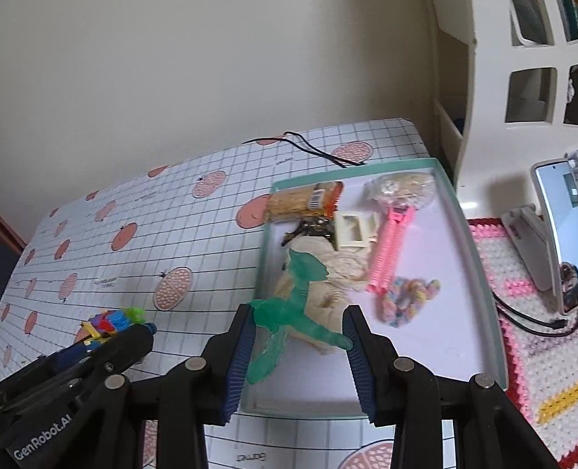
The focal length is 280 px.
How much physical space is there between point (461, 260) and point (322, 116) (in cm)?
42.9

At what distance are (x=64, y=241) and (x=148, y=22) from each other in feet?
1.939

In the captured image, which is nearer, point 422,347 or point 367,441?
point 367,441

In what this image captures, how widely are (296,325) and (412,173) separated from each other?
25.4 cm

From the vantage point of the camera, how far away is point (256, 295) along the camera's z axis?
1.032 feet

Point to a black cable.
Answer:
[313, 150]

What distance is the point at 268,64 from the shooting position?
48.0 centimetres

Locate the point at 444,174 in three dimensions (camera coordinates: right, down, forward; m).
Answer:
(0.192, -0.075, 0.302)

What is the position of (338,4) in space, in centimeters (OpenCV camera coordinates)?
(8.6, -41.6, 36.8)

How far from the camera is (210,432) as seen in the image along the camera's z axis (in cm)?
22.3

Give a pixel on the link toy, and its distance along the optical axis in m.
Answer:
[109,322], 0.134 m

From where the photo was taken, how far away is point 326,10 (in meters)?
0.380

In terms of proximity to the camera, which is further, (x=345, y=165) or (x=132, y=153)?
(x=132, y=153)

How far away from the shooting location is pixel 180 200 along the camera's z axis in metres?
0.495

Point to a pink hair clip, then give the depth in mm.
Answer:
[390, 249], 273 mm

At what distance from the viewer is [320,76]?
1.609ft

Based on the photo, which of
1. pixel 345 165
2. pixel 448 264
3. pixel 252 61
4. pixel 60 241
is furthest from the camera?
pixel 60 241

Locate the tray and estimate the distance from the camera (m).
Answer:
(434, 326), 0.228 m

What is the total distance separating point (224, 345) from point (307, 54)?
0.536 meters

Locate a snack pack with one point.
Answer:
(304, 200)

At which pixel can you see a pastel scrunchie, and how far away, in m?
[403,300], 0.230 m

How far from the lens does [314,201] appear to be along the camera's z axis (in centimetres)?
29.2

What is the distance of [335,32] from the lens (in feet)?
1.355
